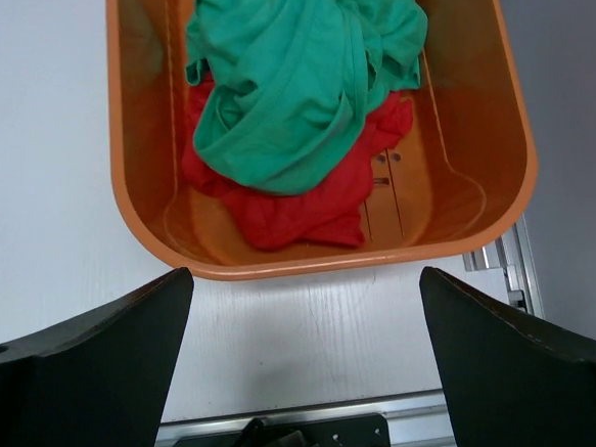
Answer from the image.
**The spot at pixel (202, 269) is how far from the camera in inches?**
8.9 inches

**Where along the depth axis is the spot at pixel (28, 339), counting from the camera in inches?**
3.4 inches

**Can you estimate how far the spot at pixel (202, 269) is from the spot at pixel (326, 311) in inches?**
7.9 inches

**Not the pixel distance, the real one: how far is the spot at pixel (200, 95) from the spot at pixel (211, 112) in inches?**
1.6 inches

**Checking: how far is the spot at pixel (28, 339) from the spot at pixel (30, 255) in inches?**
14.7 inches

